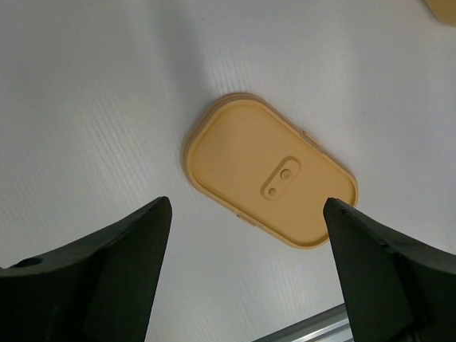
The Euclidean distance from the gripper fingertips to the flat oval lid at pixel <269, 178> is 15 cm.
